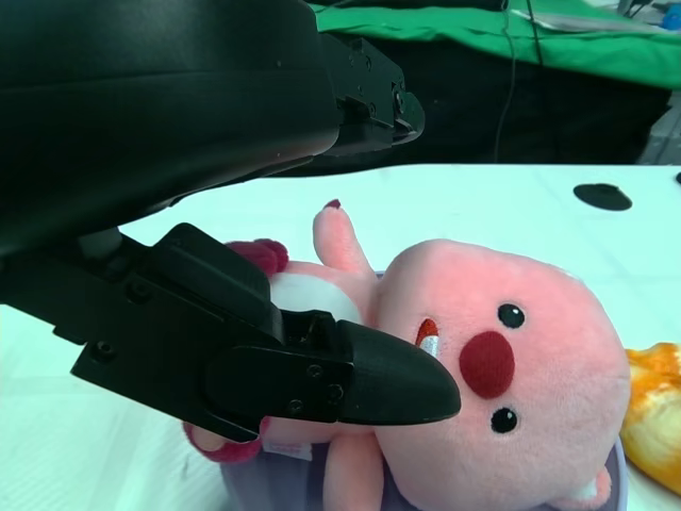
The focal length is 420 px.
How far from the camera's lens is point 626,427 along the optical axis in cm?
21.7

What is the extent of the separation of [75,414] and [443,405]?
0.218 m

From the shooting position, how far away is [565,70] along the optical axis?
27.05 inches

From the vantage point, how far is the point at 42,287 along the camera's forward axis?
72 mm

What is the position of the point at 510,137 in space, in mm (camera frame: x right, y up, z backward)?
(290, 208, -742)

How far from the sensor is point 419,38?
666 mm

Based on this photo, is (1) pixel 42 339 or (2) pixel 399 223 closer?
(1) pixel 42 339

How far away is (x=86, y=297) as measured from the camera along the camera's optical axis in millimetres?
74

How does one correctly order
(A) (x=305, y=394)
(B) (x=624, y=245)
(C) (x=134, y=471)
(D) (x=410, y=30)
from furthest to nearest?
(D) (x=410, y=30), (B) (x=624, y=245), (C) (x=134, y=471), (A) (x=305, y=394)

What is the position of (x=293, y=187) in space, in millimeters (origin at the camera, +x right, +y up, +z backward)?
(-56, 72, -447)

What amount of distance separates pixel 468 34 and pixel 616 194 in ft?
1.222

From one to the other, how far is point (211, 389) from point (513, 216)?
0.389 m

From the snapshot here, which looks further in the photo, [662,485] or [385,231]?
[385,231]

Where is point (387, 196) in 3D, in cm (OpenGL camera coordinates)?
(4.3, 6.2, -44.0)

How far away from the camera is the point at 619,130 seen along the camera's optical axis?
0.735 m

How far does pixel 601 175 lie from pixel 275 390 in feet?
1.761

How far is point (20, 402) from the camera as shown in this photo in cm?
23.1

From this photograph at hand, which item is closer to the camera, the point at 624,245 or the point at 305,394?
the point at 305,394

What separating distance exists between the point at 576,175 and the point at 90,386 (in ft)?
1.706

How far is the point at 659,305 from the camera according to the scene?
1.047 ft

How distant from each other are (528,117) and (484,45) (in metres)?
0.145

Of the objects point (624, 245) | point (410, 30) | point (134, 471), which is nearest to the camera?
point (134, 471)

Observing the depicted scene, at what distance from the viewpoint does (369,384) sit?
3.69 inches
